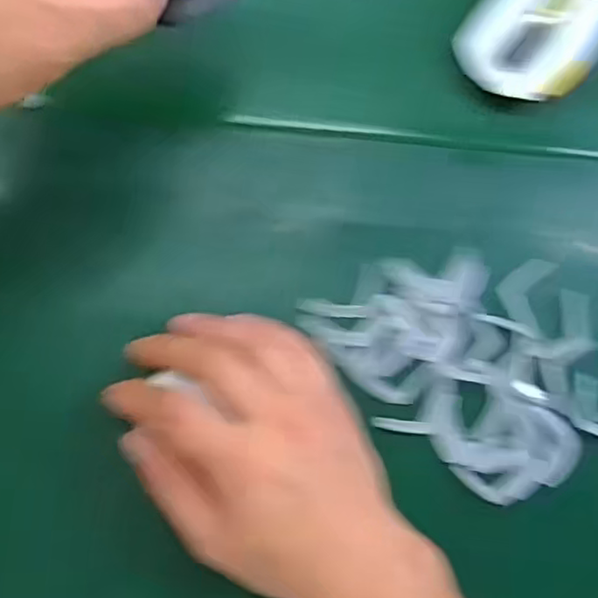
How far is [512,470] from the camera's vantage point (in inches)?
15.15

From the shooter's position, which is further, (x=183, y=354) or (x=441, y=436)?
(x=441, y=436)

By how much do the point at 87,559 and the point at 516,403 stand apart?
29.6 centimetres

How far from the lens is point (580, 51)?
0.389 metres

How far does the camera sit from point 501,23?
1.303 feet

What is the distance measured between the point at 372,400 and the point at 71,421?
21.2 centimetres

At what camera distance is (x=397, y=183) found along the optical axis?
15.99 inches

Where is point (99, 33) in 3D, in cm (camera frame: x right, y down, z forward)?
(-7.0, -9.3, 23.8)

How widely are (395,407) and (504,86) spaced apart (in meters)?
0.199

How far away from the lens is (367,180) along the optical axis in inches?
16.16

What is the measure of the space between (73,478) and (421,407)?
24.1 cm

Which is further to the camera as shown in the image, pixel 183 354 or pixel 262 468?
pixel 183 354

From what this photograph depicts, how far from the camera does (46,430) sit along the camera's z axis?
0.450 m

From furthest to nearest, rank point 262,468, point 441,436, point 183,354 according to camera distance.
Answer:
point 441,436, point 183,354, point 262,468

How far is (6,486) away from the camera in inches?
17.22

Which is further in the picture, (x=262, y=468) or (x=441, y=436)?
(x=441, y=436)

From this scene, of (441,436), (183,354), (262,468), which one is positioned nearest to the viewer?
(262,468)

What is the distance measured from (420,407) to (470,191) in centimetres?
13.3

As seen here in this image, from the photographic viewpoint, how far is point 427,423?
38.1 cm

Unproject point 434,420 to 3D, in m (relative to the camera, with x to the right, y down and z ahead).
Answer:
(0.077, 0.070, 0.380)

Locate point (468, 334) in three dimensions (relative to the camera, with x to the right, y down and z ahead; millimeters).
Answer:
(98, 21, 386)

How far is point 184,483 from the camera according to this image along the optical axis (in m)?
0.329

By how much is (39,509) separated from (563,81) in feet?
1.391
